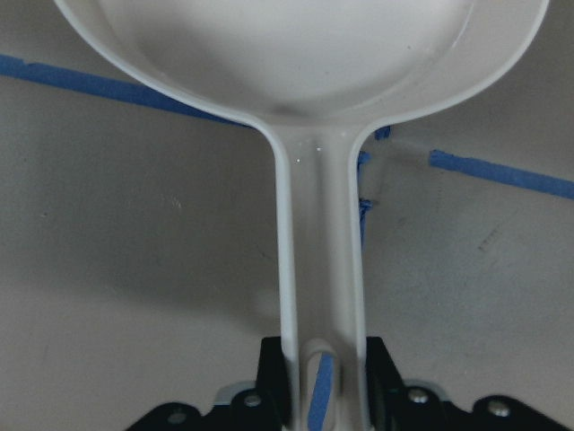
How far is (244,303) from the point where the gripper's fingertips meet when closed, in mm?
79

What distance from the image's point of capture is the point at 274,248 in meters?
0.228

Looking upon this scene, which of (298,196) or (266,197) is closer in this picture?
(298,196)

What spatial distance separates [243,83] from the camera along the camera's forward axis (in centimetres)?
21.4

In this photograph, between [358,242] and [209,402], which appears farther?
[209,402]

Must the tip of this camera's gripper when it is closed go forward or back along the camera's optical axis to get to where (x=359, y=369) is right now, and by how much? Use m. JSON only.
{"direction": "back", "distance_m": 0.021}

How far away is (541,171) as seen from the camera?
0.238 metres

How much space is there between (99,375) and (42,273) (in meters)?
0.063

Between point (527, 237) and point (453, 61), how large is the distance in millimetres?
112

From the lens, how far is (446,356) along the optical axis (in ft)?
0.799

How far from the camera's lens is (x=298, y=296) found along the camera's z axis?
5.90 inches

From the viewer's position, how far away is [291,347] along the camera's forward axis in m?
0.139

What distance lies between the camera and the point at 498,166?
0.771 feet

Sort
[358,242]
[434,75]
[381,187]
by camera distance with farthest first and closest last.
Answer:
[381,187]
[434,75]
[358,242]

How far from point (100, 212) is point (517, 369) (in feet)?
0.837

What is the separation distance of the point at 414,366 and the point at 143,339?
0.155m

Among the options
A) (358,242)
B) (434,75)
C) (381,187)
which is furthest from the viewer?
(381,187)

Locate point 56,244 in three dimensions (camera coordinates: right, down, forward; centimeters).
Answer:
(-12.1, 1.4, 21.7)

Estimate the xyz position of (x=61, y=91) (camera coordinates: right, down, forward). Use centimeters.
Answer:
(-11.5, -6.4, 20.9)

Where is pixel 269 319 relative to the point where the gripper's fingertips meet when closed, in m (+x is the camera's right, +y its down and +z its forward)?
(-0.023, -0.001, 0.071)

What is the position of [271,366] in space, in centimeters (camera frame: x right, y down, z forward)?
(-0.6, 4.8, 13.4)

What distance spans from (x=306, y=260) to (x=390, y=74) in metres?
0.124

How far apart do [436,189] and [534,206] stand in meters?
0.060

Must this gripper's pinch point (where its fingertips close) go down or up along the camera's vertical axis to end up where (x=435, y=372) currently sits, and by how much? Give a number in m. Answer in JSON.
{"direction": "down", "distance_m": 0.033}

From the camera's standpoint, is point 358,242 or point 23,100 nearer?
point 358,242

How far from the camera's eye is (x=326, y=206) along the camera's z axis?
159 mm

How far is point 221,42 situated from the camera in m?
0.210
